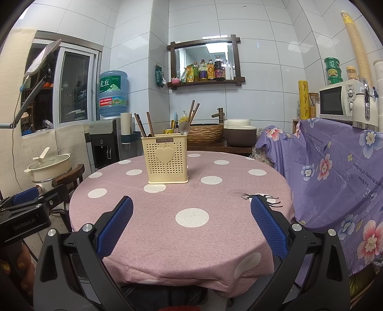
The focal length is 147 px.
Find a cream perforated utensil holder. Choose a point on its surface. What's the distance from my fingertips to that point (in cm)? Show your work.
Where the fingertips would meet: pixel (193, 195), depth: about 12.9 cm
Cream perforated utensil holder: pixel (166, 158), depth: about 44.7 cm
Forward = object depth - fingertip depth = 44.7 - 12.9 = 31.8 cm
Right of the fingertips: about -7.8 cm
Down from the fingertips: about -2.3 cm
Straight-line distance = sqrt(forward^2 + right^2 + down^2) = sqrt(31.8^2 + (-7.8)^2 + (-2.3)^2) = 32.8 cm
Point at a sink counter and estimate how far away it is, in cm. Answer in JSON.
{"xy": [215, 140], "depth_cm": 111.0}
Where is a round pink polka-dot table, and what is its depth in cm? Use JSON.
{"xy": [191, 205], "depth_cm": 34.3}
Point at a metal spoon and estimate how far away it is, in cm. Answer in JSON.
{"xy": [185, 128], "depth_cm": 43.8}
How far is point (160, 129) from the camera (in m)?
1.33
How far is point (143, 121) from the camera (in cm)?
118.5
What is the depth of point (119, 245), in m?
0.20
